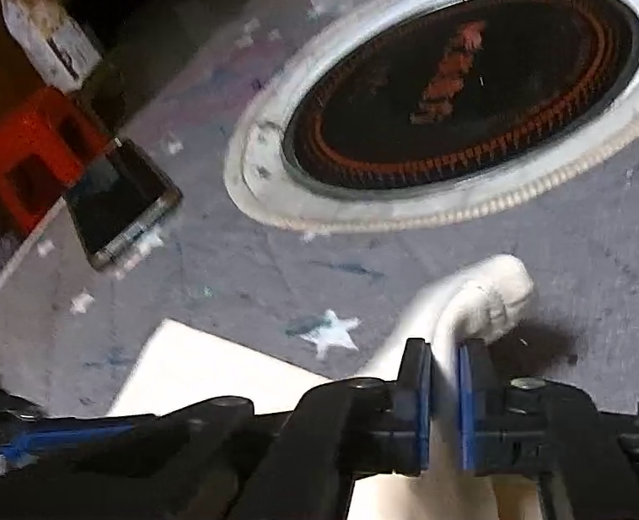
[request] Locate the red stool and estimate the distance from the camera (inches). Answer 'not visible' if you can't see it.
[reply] (29,159), 73.7 in
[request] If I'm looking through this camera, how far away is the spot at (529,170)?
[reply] 10.8 in.
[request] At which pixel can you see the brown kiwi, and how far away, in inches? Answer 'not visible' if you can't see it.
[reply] not visible
